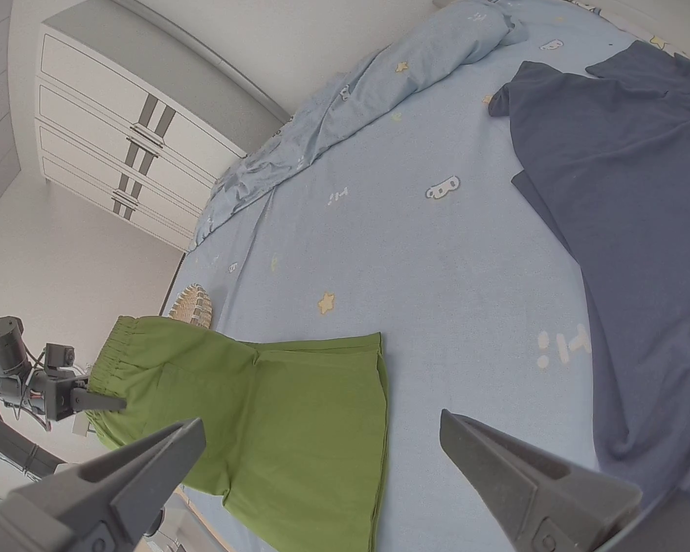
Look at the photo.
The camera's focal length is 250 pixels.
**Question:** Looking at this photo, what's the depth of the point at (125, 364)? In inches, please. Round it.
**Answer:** It's 10 inches away.

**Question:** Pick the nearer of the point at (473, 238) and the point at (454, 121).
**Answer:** I'd say the point at (473, 238).

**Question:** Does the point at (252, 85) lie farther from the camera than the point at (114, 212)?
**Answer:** No

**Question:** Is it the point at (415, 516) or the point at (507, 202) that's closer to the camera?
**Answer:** The point at (415, 516) is closer to the camera.

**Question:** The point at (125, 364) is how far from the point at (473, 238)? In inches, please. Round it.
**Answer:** 18 inches

